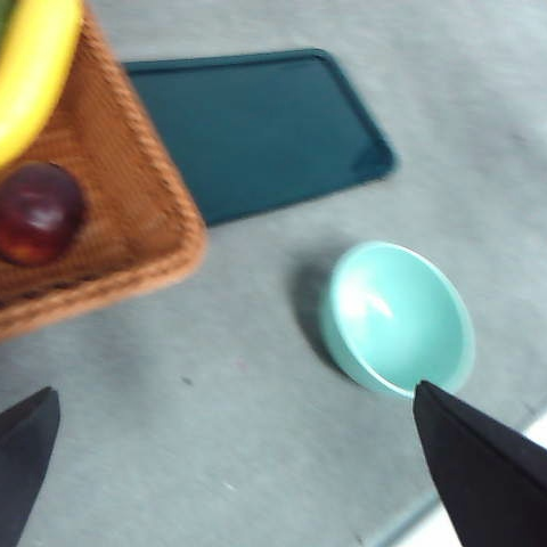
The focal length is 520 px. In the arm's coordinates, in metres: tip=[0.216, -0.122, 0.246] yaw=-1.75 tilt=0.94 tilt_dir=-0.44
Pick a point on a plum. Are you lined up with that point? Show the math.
Plum: at (32, 212)
Going straight down, the gripper lands at: (112, 508)
Error right in the image ~ -0.073 m
Error up in the image ~ 0.142 m
Image right, in the arm's axes = (cos(yaw), sin(yaw)) = (cos(-1.75), sin(-1.75)) = (-0.178, -0.984)
Image up, in the arm's axes = (-sin(yaw), cos(yaw)) = (0.984, -0.178)
Move = error right * image right + error up * image up = -0.073 * (-0.178, -0.984) + 0.142 * (0.984, -0.178) = (0.153, 0.047) m
New position = tip + move = (0.216, -0.122) + (0.153, 0.047) = (0.369, -0.075) m
Length of the move = sqrt(0.153**2 + 0.047**2) = 0.160 m
Lined up (within 0.02 m)? 0.160 >= 0.02, so no
